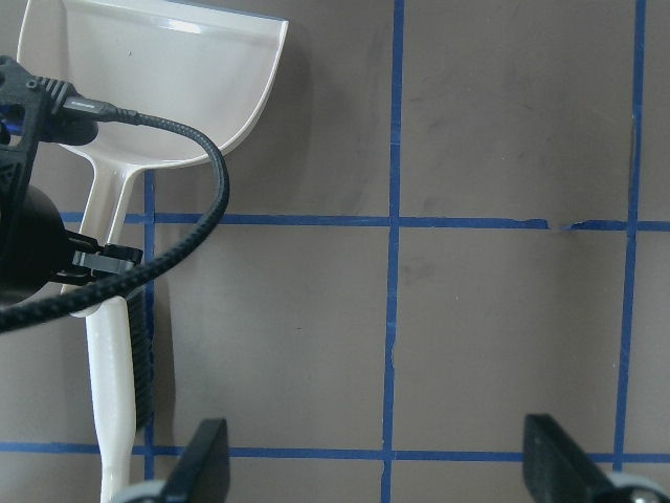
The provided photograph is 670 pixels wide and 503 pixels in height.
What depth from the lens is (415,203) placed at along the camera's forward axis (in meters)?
0.48

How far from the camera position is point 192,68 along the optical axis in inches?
18.52

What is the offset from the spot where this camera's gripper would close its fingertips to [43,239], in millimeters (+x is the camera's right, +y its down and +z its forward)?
(-177, -65, 109)

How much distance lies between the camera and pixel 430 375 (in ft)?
1.61

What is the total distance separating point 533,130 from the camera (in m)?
0.47

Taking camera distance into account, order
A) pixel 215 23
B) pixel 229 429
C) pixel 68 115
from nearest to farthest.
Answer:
1. pixel 68 115
2. pixel 215 23
3. pixel 229 429

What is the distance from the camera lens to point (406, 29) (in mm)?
468

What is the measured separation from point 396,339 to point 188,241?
0.953 feet

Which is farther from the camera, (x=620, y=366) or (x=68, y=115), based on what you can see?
(x=620, y=366)

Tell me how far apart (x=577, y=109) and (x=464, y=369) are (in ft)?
0.92

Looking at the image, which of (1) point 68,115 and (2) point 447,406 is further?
(2) point 447,406

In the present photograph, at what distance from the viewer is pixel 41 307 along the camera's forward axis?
0.17 m

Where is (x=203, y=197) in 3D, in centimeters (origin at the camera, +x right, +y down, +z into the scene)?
(-13.7, -5.0, 48.1)

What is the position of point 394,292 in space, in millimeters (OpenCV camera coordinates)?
(53, 45, 486)

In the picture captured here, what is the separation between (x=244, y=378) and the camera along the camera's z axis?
0.49 m

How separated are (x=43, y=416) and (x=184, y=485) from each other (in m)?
0.49

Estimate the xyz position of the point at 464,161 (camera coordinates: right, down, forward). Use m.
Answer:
(0.121, -0.085, 0.476)

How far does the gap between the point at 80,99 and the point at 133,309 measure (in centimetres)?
24.0

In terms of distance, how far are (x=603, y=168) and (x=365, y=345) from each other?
11.54 inches

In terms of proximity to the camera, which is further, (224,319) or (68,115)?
(224,319)

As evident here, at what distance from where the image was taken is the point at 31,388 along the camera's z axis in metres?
0.50

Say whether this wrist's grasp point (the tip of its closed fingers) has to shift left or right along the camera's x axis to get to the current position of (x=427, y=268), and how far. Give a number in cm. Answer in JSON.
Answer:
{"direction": "right", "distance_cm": 7.6}

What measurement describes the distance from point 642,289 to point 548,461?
0.43 m

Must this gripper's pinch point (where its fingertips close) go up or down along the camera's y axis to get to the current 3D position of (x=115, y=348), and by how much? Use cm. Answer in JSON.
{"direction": "down", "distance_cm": 3.0}

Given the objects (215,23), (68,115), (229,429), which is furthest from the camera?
(229,429)

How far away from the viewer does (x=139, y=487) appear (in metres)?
0.48

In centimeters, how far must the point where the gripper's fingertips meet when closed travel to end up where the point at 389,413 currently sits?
35.3
